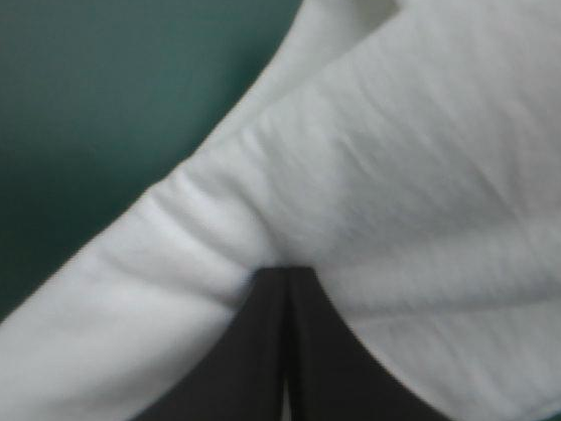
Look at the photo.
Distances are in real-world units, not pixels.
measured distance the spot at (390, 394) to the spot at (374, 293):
2.2 in
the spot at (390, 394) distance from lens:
2.8 in
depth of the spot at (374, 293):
4.9 in
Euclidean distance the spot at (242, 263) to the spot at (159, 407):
2.0 in
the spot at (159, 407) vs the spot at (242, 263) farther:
the spot at (242, 263)
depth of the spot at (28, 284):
4.2 in
